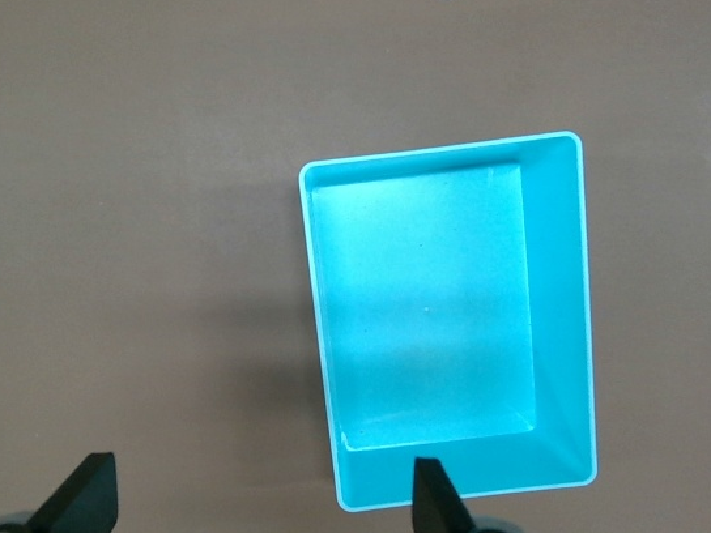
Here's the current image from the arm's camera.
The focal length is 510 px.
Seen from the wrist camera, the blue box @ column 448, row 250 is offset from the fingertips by 0.17 metres right.
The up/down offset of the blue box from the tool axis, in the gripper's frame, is 0.05 metres up.
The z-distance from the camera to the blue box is 0.54 metres.
